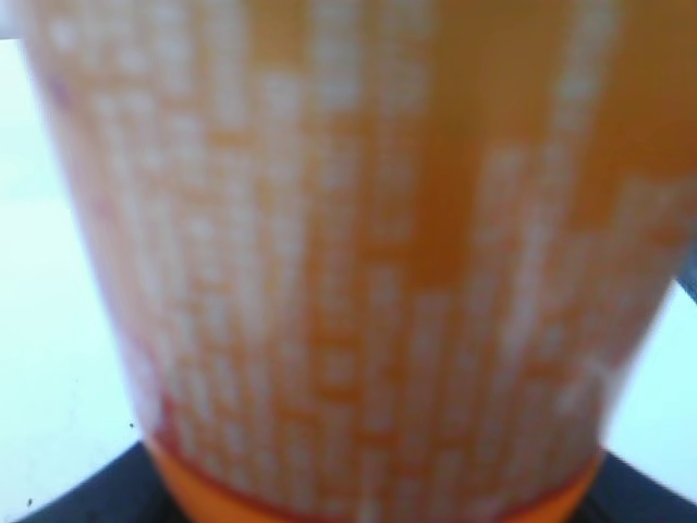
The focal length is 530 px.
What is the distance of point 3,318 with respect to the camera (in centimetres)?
22.0

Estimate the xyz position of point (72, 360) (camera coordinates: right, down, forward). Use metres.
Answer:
(-0.102, 0.043, 0.199)

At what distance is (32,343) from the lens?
0.21 meters

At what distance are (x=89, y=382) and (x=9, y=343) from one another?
46 millimetres

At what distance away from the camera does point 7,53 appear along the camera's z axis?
43.2 cm

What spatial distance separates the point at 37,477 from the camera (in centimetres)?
16.6

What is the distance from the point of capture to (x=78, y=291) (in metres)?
0.23

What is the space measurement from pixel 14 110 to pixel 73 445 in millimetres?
271

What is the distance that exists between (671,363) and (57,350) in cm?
22.0

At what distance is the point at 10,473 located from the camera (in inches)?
6.60

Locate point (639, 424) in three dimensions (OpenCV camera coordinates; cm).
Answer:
(9.1, 5.6, 16.9)

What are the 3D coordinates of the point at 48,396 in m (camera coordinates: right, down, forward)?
(-0.105, 0.053, 0.189)

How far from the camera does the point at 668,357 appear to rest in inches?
7.27

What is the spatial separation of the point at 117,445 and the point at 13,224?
152 mm

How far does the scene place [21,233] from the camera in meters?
0.26

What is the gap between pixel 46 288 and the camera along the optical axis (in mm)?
230
